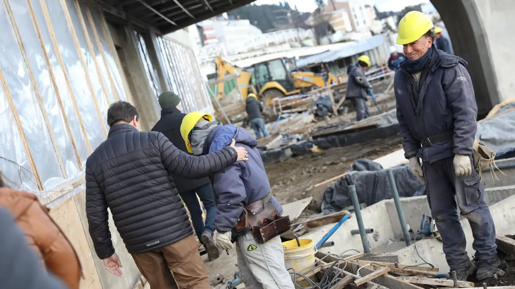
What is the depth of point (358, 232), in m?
5.410
